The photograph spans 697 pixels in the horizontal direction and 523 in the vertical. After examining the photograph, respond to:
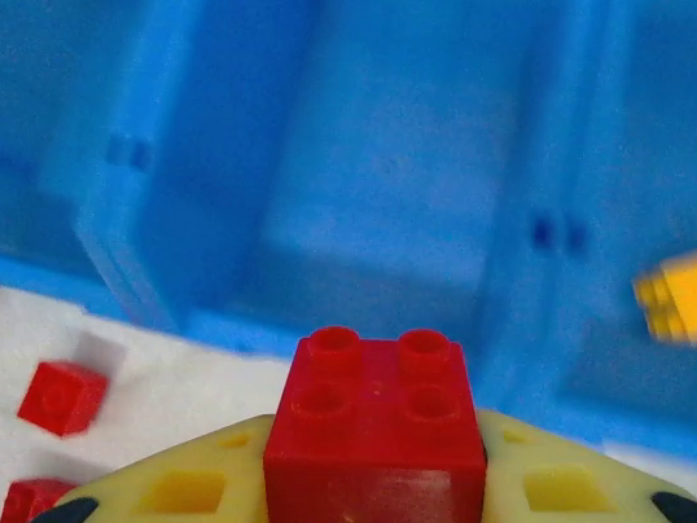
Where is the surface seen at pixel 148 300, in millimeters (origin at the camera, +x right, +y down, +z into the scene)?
(-82, 16, 211)

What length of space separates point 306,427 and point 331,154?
22.8 cm

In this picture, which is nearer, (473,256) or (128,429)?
(473,256)

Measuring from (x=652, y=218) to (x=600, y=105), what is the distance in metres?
0.124

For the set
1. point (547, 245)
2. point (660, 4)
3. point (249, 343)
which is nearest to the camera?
point (547, 245)

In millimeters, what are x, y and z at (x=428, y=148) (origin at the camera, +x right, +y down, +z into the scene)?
(44, -62, 277)

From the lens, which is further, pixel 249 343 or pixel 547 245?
pixel 249 343

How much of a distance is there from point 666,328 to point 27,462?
0.345m

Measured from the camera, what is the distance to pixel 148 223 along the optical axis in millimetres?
190

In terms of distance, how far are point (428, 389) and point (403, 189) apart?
207mm

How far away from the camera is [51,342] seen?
304mm

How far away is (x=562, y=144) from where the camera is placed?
0.510 ft

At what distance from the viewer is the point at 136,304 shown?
0.715ft

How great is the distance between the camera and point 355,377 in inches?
3.35

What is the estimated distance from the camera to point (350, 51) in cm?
29.2

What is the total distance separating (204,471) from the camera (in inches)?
2.81

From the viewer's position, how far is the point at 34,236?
309mm
